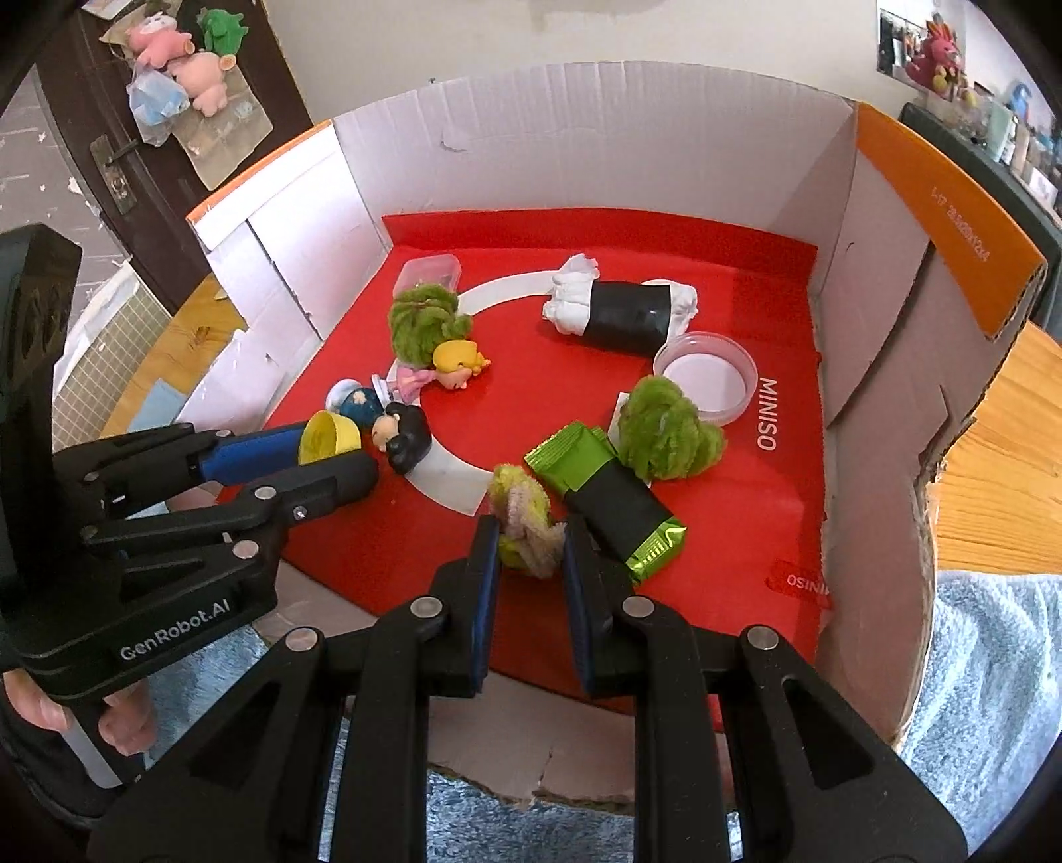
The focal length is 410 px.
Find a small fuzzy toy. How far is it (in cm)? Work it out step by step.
Pixel: (523, 516)
Opposite edges: (515, 465), (539, 578)
Apparent size = √((539 − 515)² + (578 − 465)²) = 116 px
Actual size ≈ 3.4 cm
Depth = focal length × actual size ÷ apparent size = 410 × 3.4 ÷ 116 = 12.0 cm
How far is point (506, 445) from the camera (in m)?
0.155
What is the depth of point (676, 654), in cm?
6.2
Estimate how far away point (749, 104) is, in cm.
11.1
